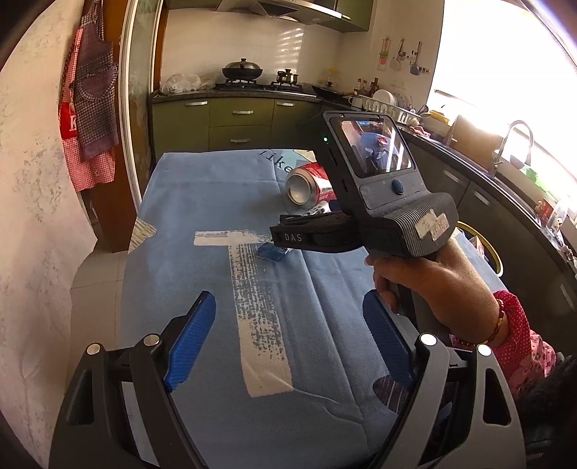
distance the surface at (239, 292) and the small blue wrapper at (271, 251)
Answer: 68 mm
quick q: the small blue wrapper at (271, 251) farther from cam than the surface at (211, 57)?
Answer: No
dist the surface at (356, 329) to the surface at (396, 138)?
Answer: 184 mm
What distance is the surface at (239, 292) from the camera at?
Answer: 222 mm
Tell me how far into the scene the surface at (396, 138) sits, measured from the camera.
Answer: 157 mm
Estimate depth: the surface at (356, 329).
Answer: 204 mm
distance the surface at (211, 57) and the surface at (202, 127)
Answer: 780 mm
